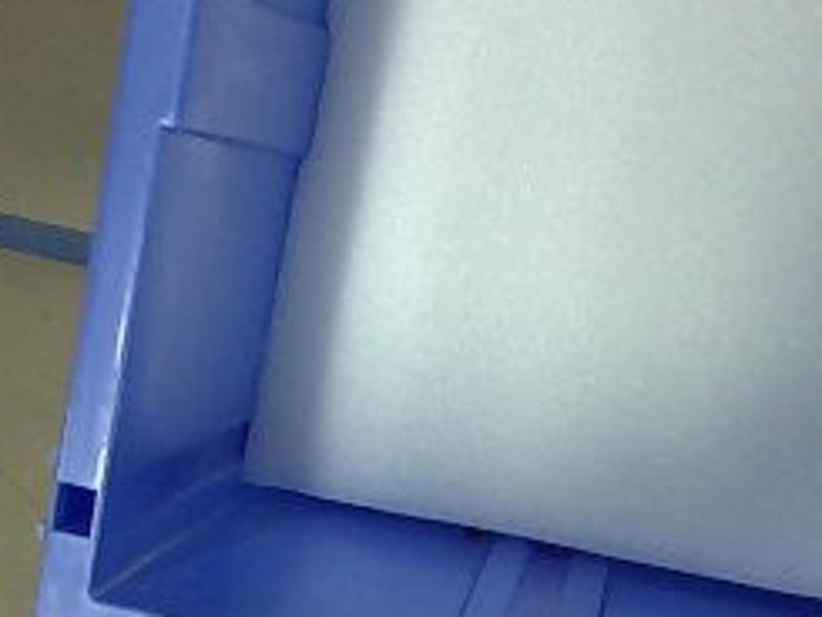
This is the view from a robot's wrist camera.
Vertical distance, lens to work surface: 437 mm.
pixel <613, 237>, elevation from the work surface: 29 mm.
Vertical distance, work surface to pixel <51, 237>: 0 mm.
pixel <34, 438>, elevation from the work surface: 0 mm.
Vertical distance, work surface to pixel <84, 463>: 135 mm.
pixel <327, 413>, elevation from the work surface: 32 mm.
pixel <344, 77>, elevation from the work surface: 31 mm.
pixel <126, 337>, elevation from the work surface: 134 mm.
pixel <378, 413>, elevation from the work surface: 32 mm.
